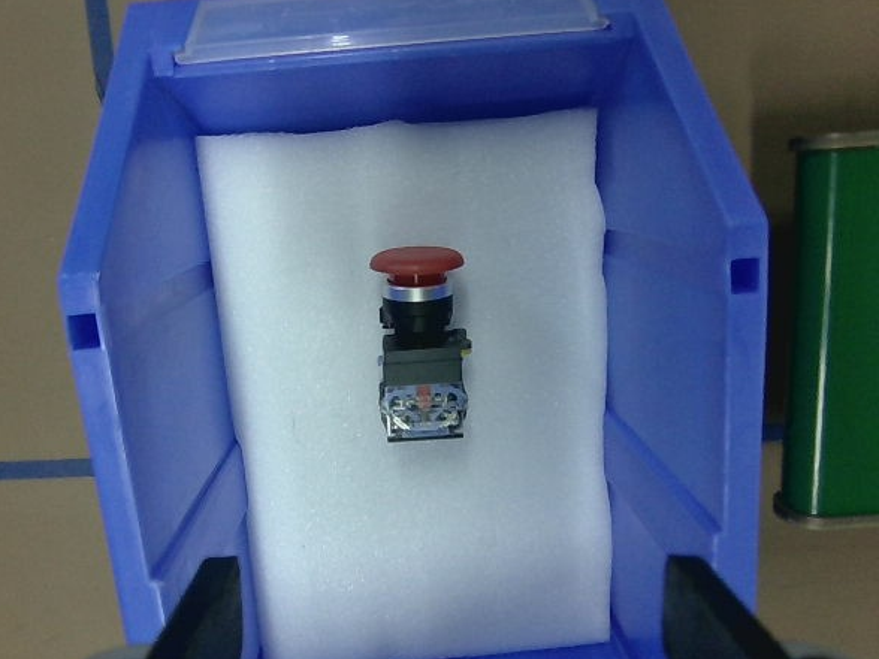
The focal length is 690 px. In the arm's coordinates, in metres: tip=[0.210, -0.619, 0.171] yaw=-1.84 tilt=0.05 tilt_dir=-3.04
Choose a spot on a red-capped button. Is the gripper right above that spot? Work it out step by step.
Red-capped button: pixel (408, 265)
Spot straight below the gripper: (430, 410)
Offset right in the image ≈ -0.009 m
Offset up in the image ≈ 0.061 m
Image right, in the arm's axes = (cos(yaw), sin(yaw)) = (cos(-1.84), sin(-1.84)) = (-0.266, -0.964)
Image up, in the arm's axes = (-sin(yaw), cos(yaw)) = (0.964, -0.266)
Move = offset right × image right + offset up × image up = -0.009 × (-0.266, -0.964) + 0.061 × (0.964, -0.266) = (0.061, -0.008) m
New position = tip + move = (0.210, -0.619) + (0.061, -0.008) = (0.271, -0.627) m
Length of the move = √(0.061² + (-0.008)²) = 0.062 m
Lined up (within 0.02 m)? 0.062 ≥ 0.02, so no
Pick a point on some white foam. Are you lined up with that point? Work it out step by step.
White foam: pixel (435, 549)
Spot straight below the gripper: (430, 410)
Offset right in the image ≈ 0.002 m
Offset up in the image ≈ -0.079 m
Image right, in the arm's axes = (cos(yaw), sin(yaw)) = (cos(-1.84), sin(-1.84)) = (-0.266, -0.964)
Image up, in the arm's axes = (-sin(yaw), cos(yaw)) = (0.964, -0.266)
Move = offset right × image right + offset up × image up = 0.002 × (-0.266, -0.964) + (-0.079) × (0.964, -0.266) = (-0.077, 0.019) m
New position = tip + move = (0.210, -0.619) + (-0.077, 0.019) = (0.133, -0.600) m
Length of the move = √((-0.077)² + 0.019²) = 0.079 m
Lined up (within 0.02 m)? 0.079 ≥ 0.02, so no
